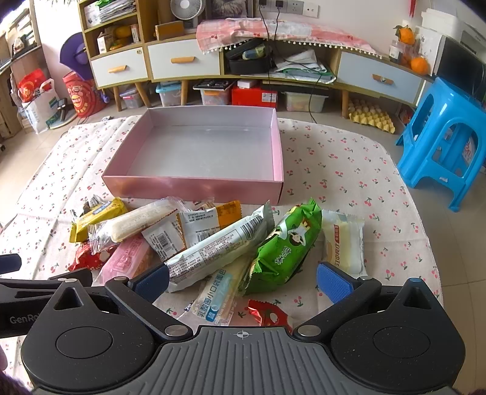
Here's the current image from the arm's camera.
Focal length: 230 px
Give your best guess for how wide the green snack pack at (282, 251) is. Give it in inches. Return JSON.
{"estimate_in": 1.6}
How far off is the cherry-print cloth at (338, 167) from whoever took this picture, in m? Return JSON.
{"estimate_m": 0.354}
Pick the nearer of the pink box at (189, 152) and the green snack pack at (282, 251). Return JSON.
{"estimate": "green snack pack"}
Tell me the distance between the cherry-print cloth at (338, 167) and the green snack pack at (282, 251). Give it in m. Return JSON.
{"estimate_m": 0.219}
